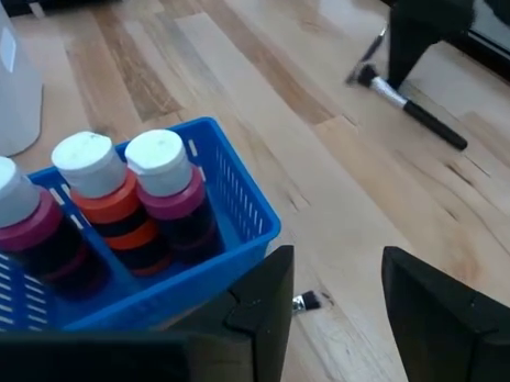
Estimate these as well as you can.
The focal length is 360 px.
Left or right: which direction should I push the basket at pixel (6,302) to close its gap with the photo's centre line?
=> Right.
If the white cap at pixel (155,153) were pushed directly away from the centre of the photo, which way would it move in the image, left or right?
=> Left.
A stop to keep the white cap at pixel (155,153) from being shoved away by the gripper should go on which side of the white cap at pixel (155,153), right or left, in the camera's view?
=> Left.
